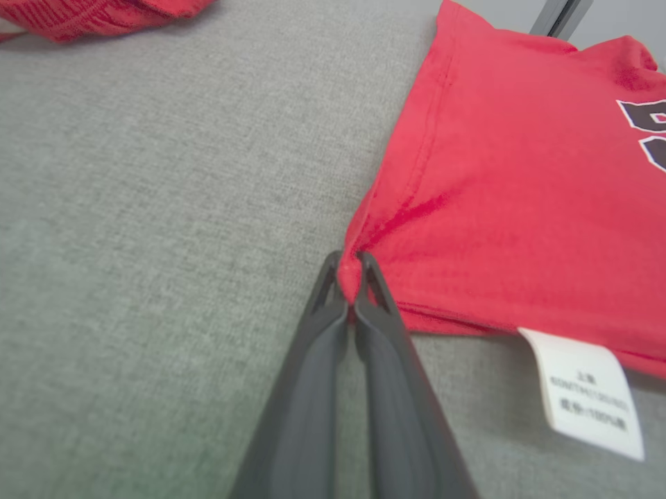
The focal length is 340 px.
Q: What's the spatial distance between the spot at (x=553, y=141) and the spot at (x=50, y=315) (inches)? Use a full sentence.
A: The real-world distance between the spot at (x=553, y=141) and the spot at (x=50, y=315) is approximately 8.5 inches.
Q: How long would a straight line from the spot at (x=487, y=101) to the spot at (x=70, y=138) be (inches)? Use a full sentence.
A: The distance of the spot at (x=487, y=101) from the spot at (x=70, y=138) is about 7.7 inches.
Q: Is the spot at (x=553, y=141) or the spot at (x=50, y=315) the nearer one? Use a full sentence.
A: The spot at (x=553, y=141) and the spot at (x=50, y=315) differ in depth, and the closer of them is the spot at (x=50, y=315).
